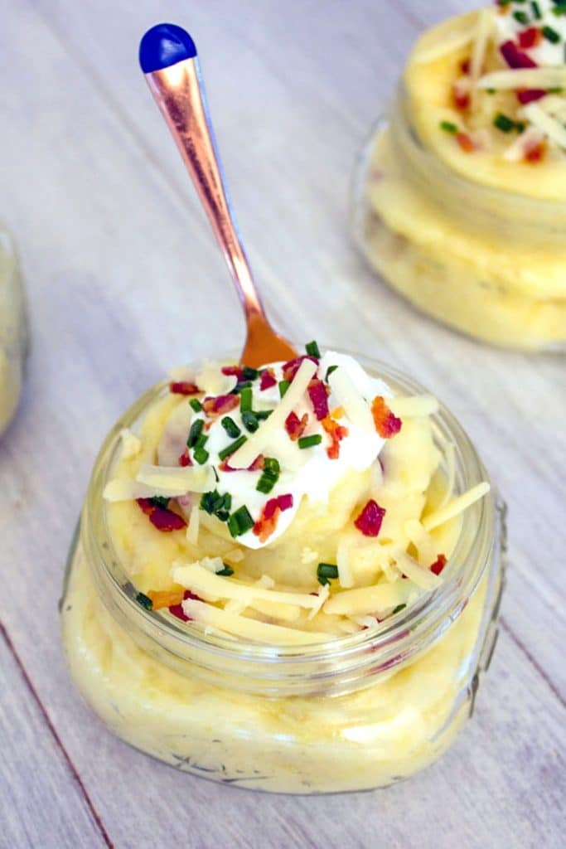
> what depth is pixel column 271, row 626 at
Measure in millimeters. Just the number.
292
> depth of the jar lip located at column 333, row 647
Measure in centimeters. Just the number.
29.3
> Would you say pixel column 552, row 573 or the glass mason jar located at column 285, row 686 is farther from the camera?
pixel column 552, row 573
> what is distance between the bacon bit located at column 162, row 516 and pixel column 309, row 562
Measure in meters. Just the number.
0.033
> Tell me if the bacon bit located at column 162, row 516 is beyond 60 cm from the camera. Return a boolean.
false
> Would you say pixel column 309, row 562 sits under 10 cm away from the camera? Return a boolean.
false
